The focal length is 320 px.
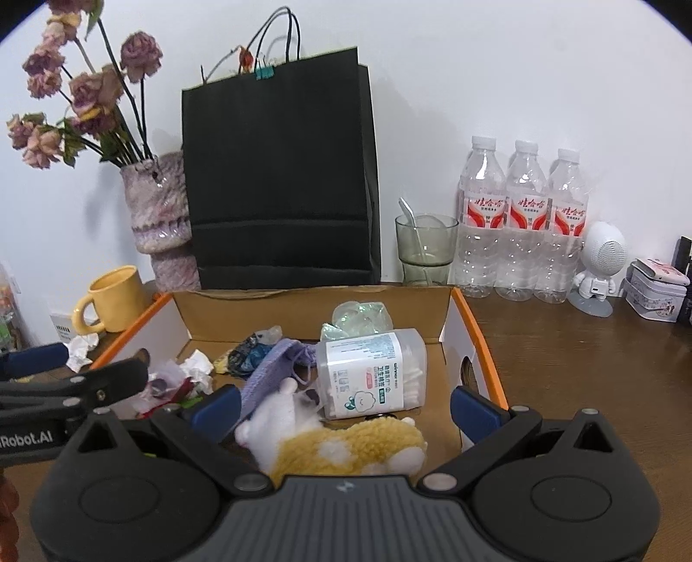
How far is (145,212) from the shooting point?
15.42 inches

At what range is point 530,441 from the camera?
7.4 centimetres

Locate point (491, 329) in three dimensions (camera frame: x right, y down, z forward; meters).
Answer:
(0.177, 0.022, 0.367)

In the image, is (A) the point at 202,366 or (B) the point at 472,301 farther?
(B) the point at 472,301

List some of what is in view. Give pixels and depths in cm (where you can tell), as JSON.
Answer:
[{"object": "greenish plastic wad", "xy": [359, 318], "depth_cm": 29.5}, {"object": "box", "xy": [474, 333], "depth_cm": 24.1}, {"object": "plush toy", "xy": [346, 445], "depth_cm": 17.6}, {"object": "glass", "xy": [426, 247]}, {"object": "purple cloth", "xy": [277, 368], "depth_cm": 23.3}]

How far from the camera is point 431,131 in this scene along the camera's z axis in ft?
1.25

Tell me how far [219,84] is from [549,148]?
0.45 meters

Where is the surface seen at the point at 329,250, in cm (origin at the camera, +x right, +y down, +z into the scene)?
(-2.1, -7.2, 38.0)

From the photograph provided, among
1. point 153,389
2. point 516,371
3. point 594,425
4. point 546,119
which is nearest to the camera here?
point 594,425

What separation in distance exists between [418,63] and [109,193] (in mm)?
663

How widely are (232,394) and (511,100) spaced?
0.47 metres

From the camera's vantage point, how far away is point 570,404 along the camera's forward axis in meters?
0.25

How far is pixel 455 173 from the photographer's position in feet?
1.33

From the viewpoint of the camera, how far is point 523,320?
0.38m

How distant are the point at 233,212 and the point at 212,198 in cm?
3.7

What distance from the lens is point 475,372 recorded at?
0.23 metres

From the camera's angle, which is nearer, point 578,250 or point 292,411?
point 292,411

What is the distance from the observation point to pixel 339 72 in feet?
0.88
